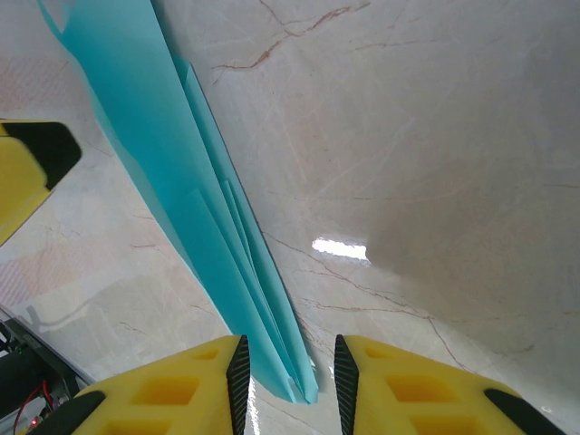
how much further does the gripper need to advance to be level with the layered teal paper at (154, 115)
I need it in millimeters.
Close to 79 millimeters.
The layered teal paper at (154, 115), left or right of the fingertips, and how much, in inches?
2.2 inches to the left, roughly.
